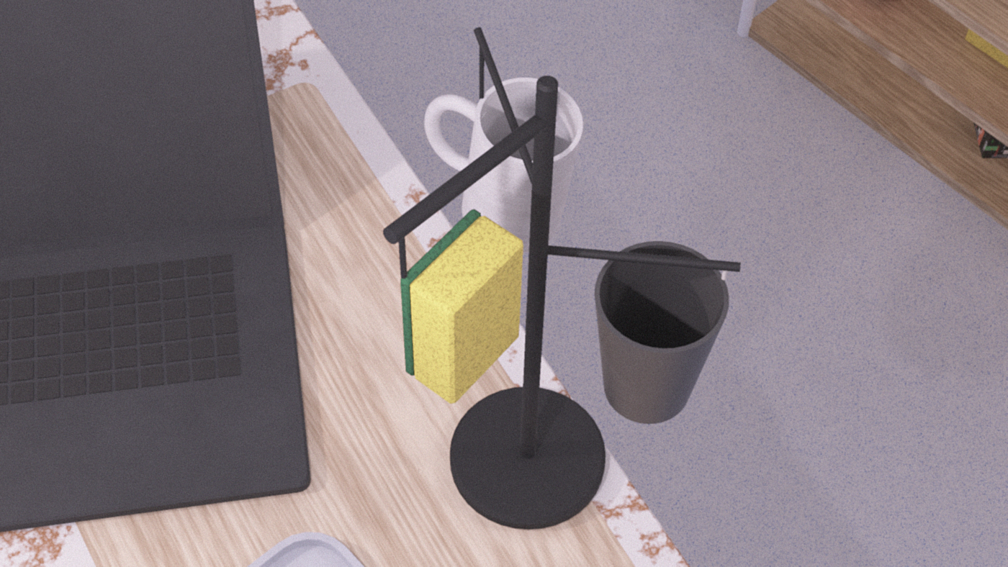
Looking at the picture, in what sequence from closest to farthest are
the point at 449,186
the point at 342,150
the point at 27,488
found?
the point at 449,186 → the point at 27,488 → the point at 342,150

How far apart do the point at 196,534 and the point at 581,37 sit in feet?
4.474

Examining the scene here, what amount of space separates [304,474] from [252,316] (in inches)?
5.63

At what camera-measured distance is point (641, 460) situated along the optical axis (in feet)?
6.564

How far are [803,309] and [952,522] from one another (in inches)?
13.14

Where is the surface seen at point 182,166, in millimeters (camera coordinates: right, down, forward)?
(-248, -90, 1280)

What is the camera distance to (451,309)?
2.776 feet

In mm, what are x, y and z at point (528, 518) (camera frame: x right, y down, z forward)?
(18, 166, 1170)

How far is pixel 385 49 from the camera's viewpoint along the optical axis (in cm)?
236.8

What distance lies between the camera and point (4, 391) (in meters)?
1.223

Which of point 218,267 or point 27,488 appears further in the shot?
point 218,267

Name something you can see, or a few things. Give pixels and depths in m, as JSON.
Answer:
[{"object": "cup", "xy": [658, 322], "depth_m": 1.049}]

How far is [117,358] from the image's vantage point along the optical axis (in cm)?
124.1

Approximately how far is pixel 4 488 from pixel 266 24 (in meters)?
0.484

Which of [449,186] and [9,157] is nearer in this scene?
[449,186]

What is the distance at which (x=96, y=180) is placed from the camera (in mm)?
1275

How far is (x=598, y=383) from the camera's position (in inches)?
81.15

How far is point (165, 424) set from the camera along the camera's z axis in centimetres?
121.1
